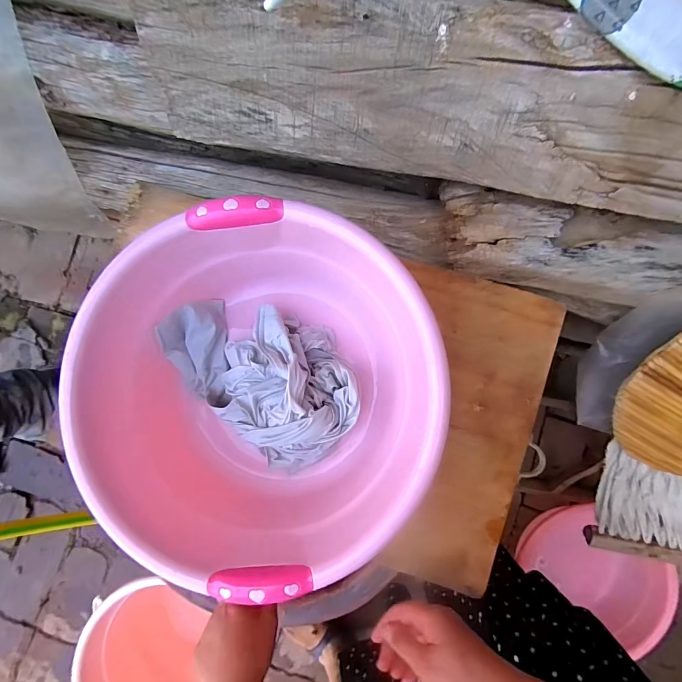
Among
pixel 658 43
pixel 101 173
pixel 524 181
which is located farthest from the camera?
pixel 101 173

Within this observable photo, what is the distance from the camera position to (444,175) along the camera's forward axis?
43.3 centimetres

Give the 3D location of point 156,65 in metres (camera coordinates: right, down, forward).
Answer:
(-0.197, -0.294, 0.397)

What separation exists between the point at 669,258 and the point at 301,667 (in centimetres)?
121.1

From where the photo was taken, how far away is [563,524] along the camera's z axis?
3.289ft

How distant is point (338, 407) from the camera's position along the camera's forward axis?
463 millimetres

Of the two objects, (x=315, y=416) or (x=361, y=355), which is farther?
(x=361, y=355)

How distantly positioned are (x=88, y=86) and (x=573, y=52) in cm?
57.7

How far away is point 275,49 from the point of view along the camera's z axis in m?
0.37

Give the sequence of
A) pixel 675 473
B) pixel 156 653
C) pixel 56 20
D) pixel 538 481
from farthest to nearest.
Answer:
pixel 538 481 > pixel 156 653 > pixel 675 473 > pixel 56 20

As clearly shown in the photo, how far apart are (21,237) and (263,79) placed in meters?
1.04

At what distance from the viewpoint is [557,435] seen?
993 millimetres

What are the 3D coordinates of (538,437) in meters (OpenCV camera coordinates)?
(0.531, 0.261, 1.000)

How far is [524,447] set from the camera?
1.657 ft

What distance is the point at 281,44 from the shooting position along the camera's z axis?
36.3cm

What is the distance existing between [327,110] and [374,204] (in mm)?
182

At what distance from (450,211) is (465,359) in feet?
0.66

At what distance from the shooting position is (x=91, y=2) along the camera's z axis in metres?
0.49

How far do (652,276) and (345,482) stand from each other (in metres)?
0.48

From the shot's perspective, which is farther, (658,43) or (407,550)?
(407,550)

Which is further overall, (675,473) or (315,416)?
(675,473)

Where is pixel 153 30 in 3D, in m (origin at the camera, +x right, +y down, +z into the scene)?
(-0.188, -0.311, 0.372)

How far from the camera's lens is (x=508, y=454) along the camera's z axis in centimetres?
50.7
